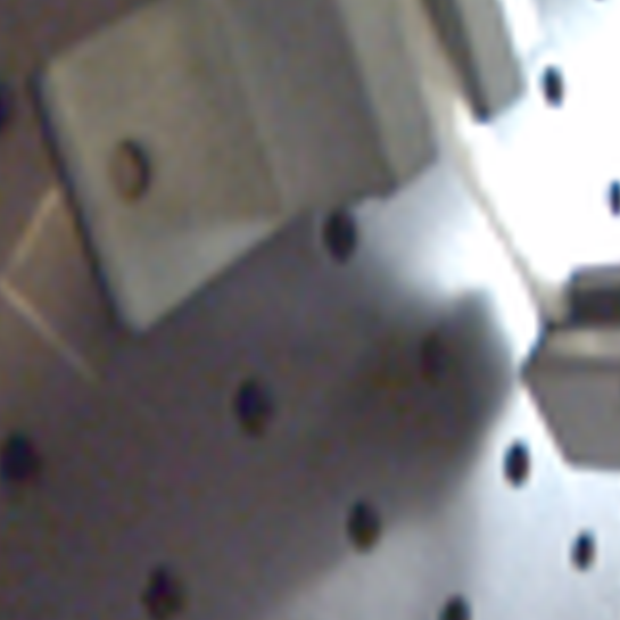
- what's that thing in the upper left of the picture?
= a grey metal-looking bracket
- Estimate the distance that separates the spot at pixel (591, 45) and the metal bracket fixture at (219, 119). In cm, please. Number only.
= 8.8
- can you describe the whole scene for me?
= it's a blurry close-up of a pale surface dotted with dark round holes, with grey metal-looking parts at the upper left, top and right edge. bright light washes out the upper right, while a dark shadow falls across the middle. a brownish surface with thin light lines shows along the left side.
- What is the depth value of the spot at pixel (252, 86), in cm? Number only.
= 12.1
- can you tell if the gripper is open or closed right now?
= i can't tell, since no gripper fingers can be clearly made out in this view.
